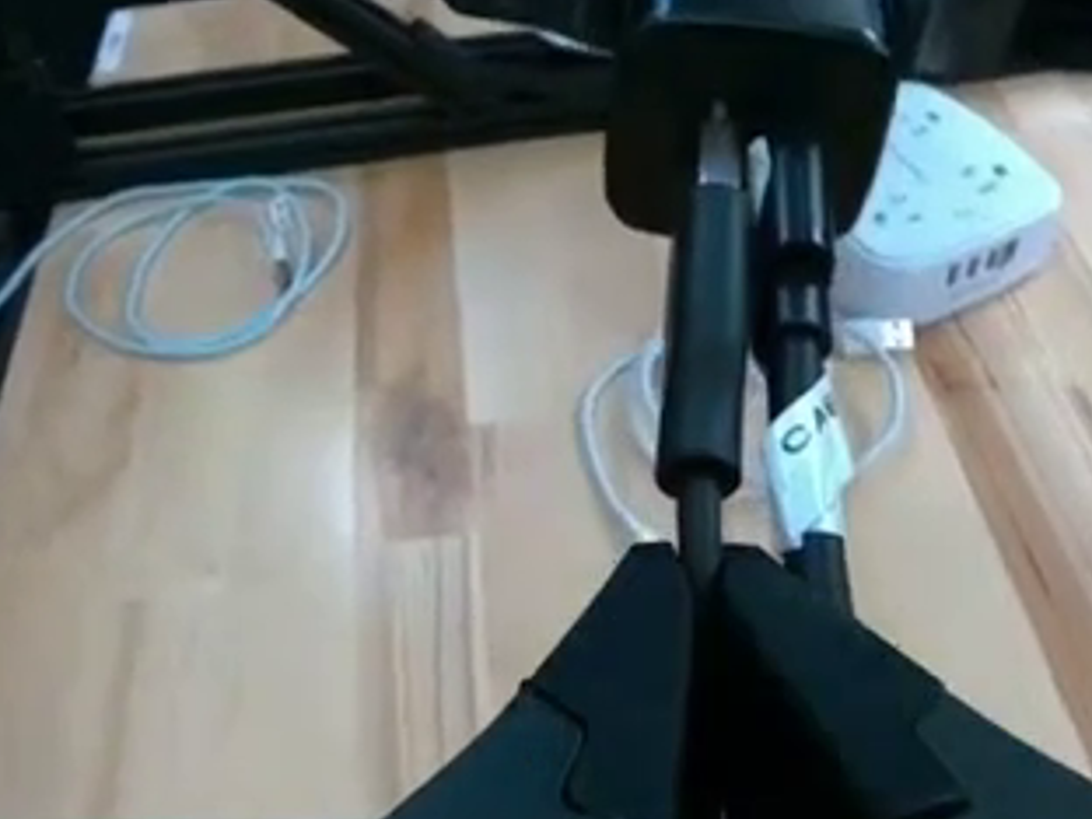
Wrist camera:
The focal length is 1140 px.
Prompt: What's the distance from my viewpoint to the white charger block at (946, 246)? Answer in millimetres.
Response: 456 mm.

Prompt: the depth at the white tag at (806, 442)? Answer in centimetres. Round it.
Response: 11 cm.

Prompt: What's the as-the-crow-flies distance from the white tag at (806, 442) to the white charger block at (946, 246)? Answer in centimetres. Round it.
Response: 37 cm.

